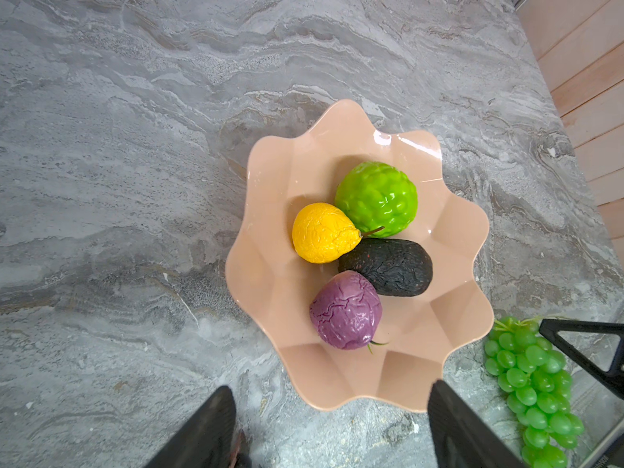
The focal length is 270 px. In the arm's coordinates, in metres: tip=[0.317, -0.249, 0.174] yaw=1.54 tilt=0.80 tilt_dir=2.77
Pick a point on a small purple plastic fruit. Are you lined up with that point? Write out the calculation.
Small purple plastic fruit: at (345, 308)
Where the gripper would land if it went straight down: (279, 363)
Gap right in the image ≈ 0.045 m
Gap up in the image ≈ 0.035 m
Image right, in the arm's axes = (cos(yaw), sin(yaw)) = (cos(1.54), sin(1.54)) = (0.031, 1.000)
Image up, in the arm's axes = (-sin(yaw), cos(yaw)) = (-1.000, 0.031)
Move = gap right * image right + gap up * image up = 0.045 * (0.031, 1.000) + 0.035 * (-1.000, 0.031) = (-0.034, 0.046) m
New position = tip + move = (0.317, -0.249) + (-0.034, 0.046) = (0.283, -0.203) m
Length of the move = sqrt((-0.034)^2 + 0.046^2) = 0.057 m
Lined up (within 0.02 m)? 0.057 >= 0.02, so no
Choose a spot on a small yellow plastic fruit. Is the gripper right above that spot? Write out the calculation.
Small yellow plastic fruit: at (324, 233)
Where the gripper would land if it went straight down: (279, 363)
Gap right in the image ≈ 0.031 m
Gap up in the image ≈ 0.092 m
Image right, in the arm's axes = (cos(yaw), sin(yaw)) = (cos(1.54), sin(1.54)) = (0.031, 1.000)
Image up, in the arm's axes = (-sin(yaw), cos(yaw)) = (-1.000, 0.031)
Move = gap right * image right + gap up * image up = 0.031 * (0.031, 1.000) + 0.092 * (-1.000, 0.031) = (-0.091, 0.034) m
New position = tip + move = (0.317, -0.249) + (-0.091, 0.034) = (0.226, -0.215) m
Length of the move = sqrt((-0.091)^2 + 0.034^2) = 0.097 m
Lined up (within 0.02 m)? 0.097 >= 0.02, so no
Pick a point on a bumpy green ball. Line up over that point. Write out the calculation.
Bumpy green ball: at (377, 195)
Where the gripper would land if it went straight down: (279, 363)
Gap right in the image ≈ 0.070 m
Gap up in the image ≈ 0.121 m
Image right, in the arm's axes = (cos(yaw), sin(yaw)) = (cos(1.54), sin(1.54)) = (0.031, 1.000)
Image up, in the arm's axes = (-sin(yaw), cos(yaw)) = (-1.000, 0.031)
Move = gap right * image right + gap up * image up = 0.070 * (0.031, 1.000) + 0.121 * (-1.000, 0.031) = (-0.119, 0.074) m
New position = tip + move = (0.317, -0.249) + (-0.119, 0.074) = (0.198, -0.175) m
Length of the move = sqrt((-0.119)^2 + 0.074^2) = 0.140 m
Lined up before moving (within 0.02 m)? 0.140 >= 0.02, so no
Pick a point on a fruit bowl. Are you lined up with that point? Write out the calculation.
Fruit bowl: at (297, 169)
Where the gripper would land if it went straight down: (279, 363)
Gap right in the image ≈ 0.011 m
Gap up in the image ≈ 0.154 m
Image right, in the arm's axes = (cos(yaw), sin(yaw)) = (cos(1.54), sin(1.54)) = (0.031, 1.000)
Image up, in the arm's axes = (-sin(yaw), cos(yaw)) = (-1.000, 0.031)
Move = gap right * image right + gap up * image up = 0.011 * (0.031, 1.000) + 0.154 * (-1.000, 0.031) = (-0.154, 0.016) m
New position = tip + move = (0.317, -0.249) + (-0.154, 0.016) = (0.163, -0.233) m
Length of the move = sqrt((-0.154)^2 + 0.016^2) = 0.155 m
Lined up (within 0.02 m)? 0.155 >= 0.02, so no
